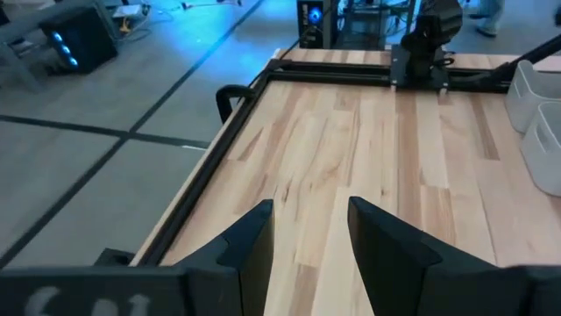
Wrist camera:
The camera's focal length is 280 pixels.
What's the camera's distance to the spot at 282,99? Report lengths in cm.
68.1 centimeters
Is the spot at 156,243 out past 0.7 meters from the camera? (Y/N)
N
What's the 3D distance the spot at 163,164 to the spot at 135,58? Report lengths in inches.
73.7 inches
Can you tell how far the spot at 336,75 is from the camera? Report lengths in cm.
71.4 centimeters
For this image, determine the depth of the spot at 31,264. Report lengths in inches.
53.9 inches
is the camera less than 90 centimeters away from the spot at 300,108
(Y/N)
Y
